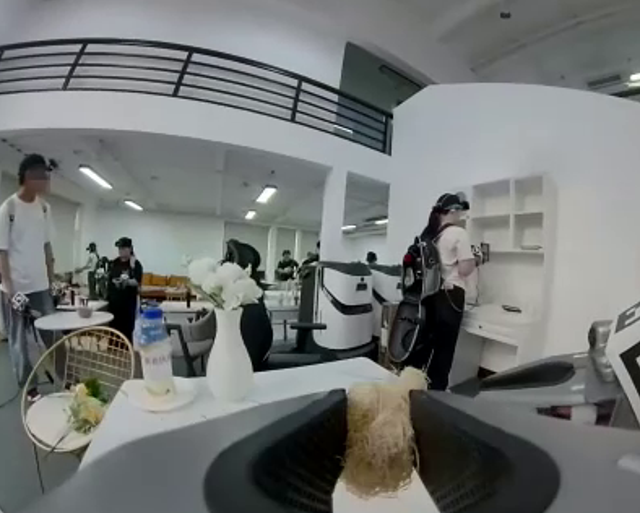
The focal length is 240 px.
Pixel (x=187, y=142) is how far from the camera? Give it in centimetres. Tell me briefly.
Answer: From the lens, pixel (x=187, y=142) is about 263 cm away.
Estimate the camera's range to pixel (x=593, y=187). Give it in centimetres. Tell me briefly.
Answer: The estimated depth of pixel (x=593, y=187) from the camera is 114 cm.
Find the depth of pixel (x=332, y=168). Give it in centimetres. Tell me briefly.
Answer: The z-distance from the camera to pixel (x=332, y=168) is 319 cm.
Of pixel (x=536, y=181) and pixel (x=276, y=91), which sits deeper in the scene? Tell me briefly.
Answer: Comparing pixel (x=276, y=91) and pixel (x=536, y=181), the more distant object is pixel (x=276, y=91).
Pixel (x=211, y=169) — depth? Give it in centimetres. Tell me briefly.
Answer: Along the camera's viewing axis, pixel (x=211, y=169) is 390 cm out.
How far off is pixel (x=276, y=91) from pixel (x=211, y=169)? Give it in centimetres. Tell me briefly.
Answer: Pixel (x=211, y=169) and pixel (x=276, y=91) sit about 163 cm from each other.
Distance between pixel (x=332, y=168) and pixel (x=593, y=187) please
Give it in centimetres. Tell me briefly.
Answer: The estimated distance from pixel (x=593, y=187) to pixel (x=332, y=168) is 287 cm.
